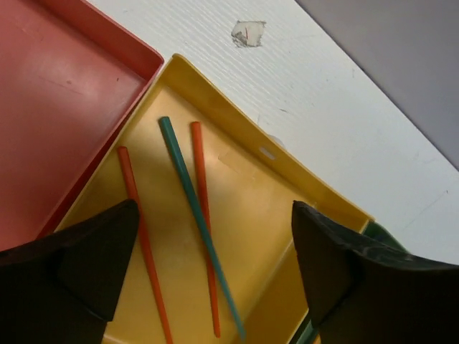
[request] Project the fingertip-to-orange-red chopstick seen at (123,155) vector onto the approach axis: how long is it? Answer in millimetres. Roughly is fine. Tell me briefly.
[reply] Looks like 59 millimetres.
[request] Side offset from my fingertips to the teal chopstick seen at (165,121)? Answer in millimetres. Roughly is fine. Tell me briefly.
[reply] Roughly 40 millimetres left for the teal chopstick seen at (165,121).
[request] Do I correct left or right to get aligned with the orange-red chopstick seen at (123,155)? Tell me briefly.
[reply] Should be left.
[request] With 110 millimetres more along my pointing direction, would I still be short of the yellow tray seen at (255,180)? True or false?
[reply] false
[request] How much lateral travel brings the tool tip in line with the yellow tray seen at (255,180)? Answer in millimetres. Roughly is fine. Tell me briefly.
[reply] 32 millimetres right, approximately.
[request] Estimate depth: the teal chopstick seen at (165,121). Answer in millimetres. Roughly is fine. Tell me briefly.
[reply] Its depth is about 213 millimetres.
